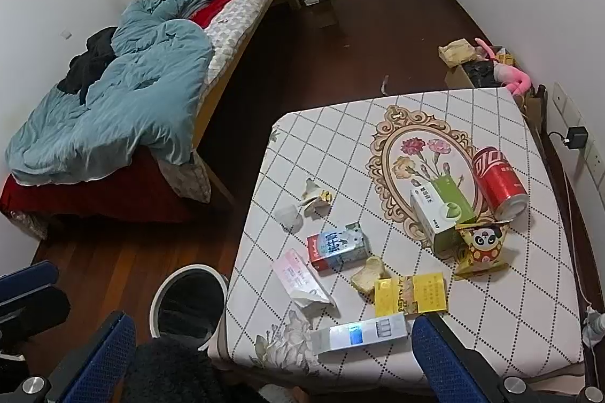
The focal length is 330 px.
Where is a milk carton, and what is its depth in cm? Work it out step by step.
Position in the image: (338, 249)
Edges: (309, 257), (368, 241)
Apparent span = sqrt((368 - 309)**2 + (257 - 241)**2) = 61 px
Actual span ~ 9.3 cm
Distance = focal length * actual span / apparent span = 330 * 9.3 / 61 = 50.3 cm
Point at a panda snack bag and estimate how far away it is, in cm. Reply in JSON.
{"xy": [482, 249], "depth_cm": 37.1}
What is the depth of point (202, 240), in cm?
127.7
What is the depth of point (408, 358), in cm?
38.5
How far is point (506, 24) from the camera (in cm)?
88.7
